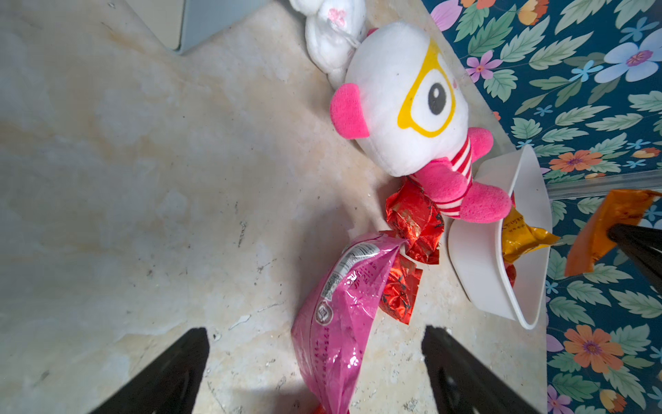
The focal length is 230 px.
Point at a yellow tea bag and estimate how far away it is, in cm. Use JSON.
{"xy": [522, 239], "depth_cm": 25.8}
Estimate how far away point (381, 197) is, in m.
0.250
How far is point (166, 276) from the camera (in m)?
0.136
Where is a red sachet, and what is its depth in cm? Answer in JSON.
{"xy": [414, 219], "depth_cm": 22.8}
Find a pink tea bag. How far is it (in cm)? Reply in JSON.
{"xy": [334, 319], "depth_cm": 15.0}
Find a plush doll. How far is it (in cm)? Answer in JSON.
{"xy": [398, 107], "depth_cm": 16.3}
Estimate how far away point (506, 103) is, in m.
0.486
